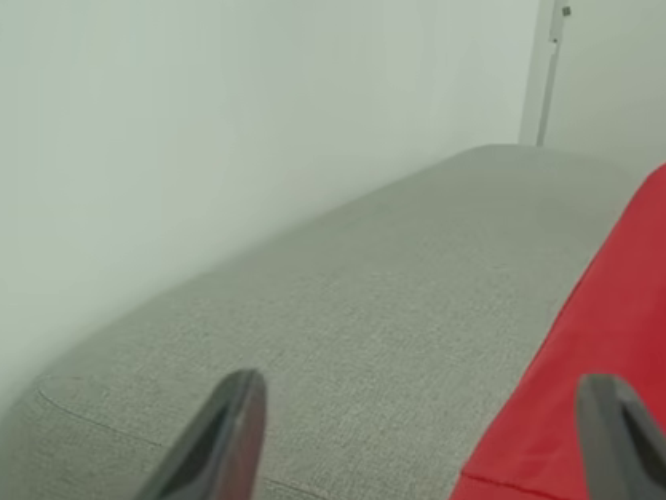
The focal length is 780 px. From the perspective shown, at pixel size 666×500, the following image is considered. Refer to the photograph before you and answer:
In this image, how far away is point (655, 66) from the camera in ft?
5.698

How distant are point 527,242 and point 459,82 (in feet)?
2.311

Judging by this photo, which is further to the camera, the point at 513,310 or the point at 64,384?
the point at 513,310

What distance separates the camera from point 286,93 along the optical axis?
0.929 meters

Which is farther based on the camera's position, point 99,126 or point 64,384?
point 99,126

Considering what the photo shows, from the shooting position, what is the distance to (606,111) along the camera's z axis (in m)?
1.802

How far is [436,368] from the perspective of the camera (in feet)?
1.864

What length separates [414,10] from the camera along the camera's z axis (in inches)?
46.94

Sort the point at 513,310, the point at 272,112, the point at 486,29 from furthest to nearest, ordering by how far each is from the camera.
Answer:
the point at 486,29, the point at 272,112, the point at 513,310

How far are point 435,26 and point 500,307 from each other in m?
0.747

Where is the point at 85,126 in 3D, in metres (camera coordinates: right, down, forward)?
(-0.196, -0.097, 0.669)

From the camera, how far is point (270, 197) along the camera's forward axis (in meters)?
0.946

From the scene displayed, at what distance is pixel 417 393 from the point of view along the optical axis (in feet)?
1.765

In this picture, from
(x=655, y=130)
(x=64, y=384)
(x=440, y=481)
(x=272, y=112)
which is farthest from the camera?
(x=655, y=130)

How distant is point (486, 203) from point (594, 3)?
1033 millimetres

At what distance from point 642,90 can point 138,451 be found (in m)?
1.583

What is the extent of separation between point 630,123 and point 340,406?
1.496 metres

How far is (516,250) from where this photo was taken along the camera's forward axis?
780mm

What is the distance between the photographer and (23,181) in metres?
0.625

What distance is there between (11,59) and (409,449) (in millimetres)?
396

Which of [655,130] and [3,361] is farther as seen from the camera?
[655,130]

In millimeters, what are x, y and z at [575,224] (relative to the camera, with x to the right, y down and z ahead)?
(282, -30, 870)

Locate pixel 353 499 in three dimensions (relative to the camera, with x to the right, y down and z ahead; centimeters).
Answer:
(1.4, 15.5, 46.6)
